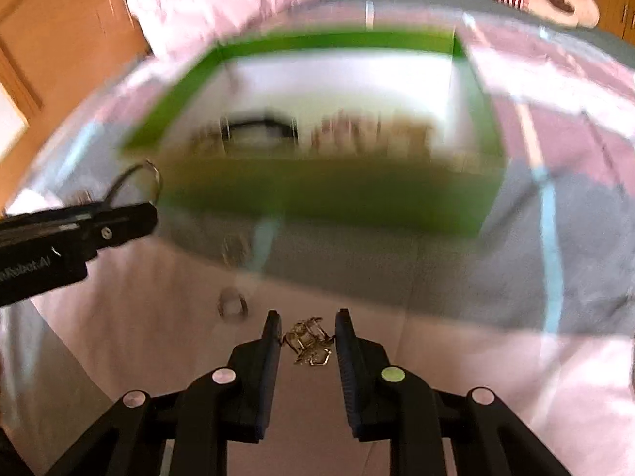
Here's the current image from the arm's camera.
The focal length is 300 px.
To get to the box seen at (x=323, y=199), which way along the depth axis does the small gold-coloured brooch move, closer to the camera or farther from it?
farther
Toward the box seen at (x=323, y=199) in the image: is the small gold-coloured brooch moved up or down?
up
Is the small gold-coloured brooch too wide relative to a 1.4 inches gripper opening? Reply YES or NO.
NO
